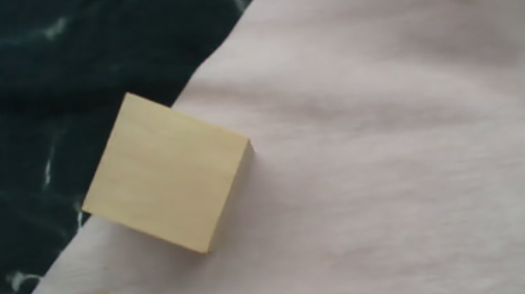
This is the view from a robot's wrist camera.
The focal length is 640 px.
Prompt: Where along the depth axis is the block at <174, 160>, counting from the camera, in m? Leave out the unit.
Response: 0.294

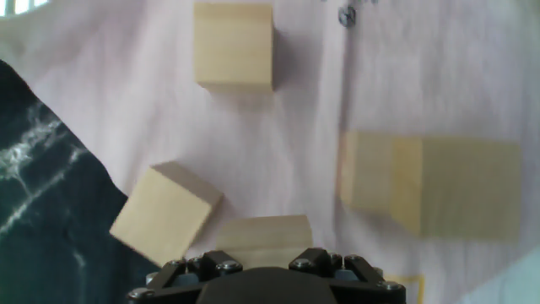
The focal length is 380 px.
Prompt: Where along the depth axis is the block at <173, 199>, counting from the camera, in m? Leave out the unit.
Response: 0.294

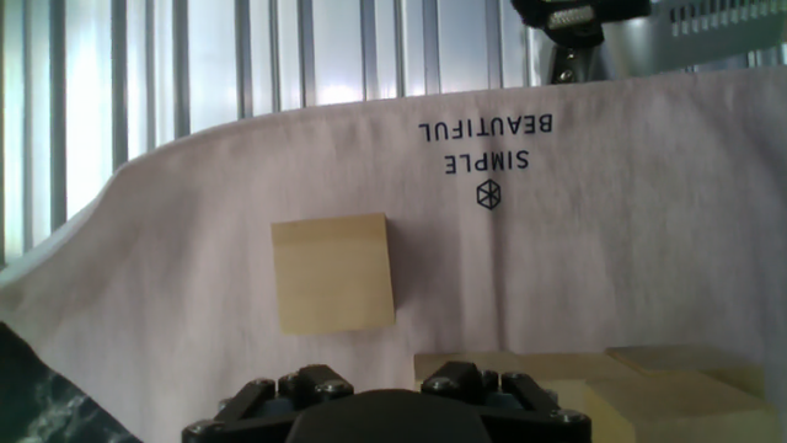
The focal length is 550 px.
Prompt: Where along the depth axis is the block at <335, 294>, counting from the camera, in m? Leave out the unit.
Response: 0.288

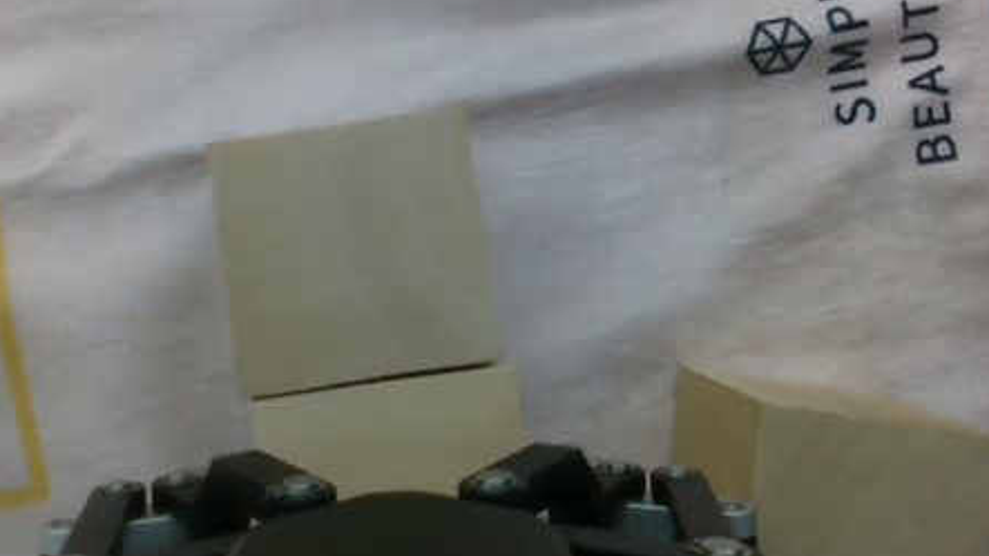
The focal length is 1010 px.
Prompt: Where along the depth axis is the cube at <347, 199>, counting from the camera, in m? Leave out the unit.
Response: 0.226

